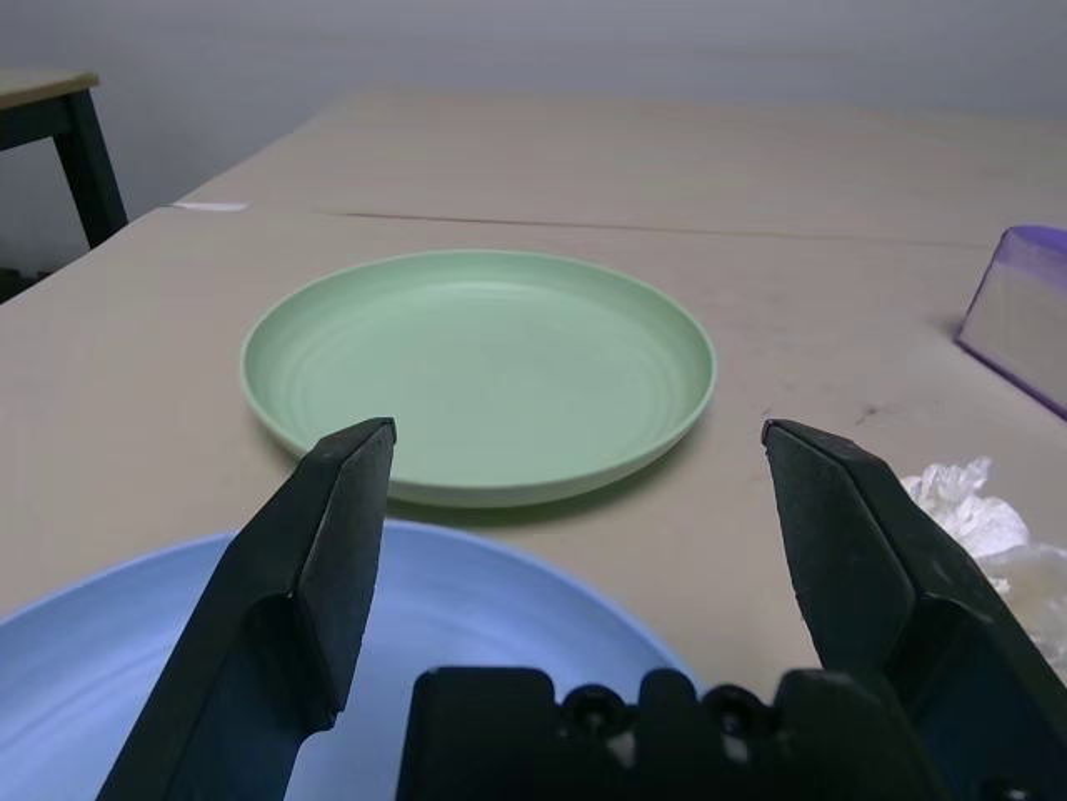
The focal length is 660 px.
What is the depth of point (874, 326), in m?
0.36
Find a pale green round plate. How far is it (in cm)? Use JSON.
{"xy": [536, 376], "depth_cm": 28.9}
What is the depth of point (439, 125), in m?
0.77
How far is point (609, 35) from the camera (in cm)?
109.7
